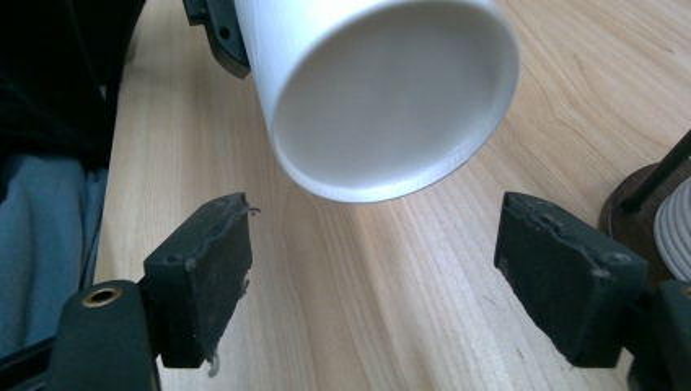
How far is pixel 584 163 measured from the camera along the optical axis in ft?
0.68

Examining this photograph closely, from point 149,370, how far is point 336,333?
13.4 cm

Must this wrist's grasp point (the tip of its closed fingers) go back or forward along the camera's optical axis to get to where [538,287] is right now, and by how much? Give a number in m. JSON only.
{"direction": "back", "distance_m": 0.031}

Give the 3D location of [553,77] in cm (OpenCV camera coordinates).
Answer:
(14.8, -8.4, 25.0)

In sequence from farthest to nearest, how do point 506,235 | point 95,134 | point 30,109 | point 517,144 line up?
point 95,134 > point 30,109 > point 517,144 > point 506,235

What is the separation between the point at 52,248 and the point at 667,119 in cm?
36.9

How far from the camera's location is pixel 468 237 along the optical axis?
19.3 cm

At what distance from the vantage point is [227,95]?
0.927ft

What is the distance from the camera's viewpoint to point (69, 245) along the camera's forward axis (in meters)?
0.20

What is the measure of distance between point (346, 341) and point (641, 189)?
15.6cm

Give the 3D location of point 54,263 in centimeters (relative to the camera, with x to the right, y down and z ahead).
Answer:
(-15.5, 3.6, 18.7)

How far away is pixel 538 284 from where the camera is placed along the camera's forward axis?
8.1 cm

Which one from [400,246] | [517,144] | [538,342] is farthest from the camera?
[517,144]

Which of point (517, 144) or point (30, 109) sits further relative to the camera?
point (30, 109)

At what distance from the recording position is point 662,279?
0.16 metres

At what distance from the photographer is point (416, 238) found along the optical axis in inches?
7.69

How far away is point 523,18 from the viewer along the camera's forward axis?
29.1cm

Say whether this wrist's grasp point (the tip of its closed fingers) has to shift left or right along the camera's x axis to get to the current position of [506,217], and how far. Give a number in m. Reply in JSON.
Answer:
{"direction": "right", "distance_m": 0.034}

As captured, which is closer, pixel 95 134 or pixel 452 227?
pixel 452 227

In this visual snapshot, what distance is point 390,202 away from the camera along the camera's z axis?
0.21 m

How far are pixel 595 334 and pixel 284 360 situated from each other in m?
0.14

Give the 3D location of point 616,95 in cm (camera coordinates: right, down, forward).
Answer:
(18.2, -6.7, 23.4)

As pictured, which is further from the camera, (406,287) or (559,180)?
(559,180)

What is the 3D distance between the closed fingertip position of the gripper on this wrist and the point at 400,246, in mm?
87

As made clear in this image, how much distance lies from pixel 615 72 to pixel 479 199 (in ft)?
0.48

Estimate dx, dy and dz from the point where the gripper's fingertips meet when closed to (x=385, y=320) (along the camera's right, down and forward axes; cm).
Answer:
(1.1, 5.5, 6.1)

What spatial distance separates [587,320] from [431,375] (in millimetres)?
109
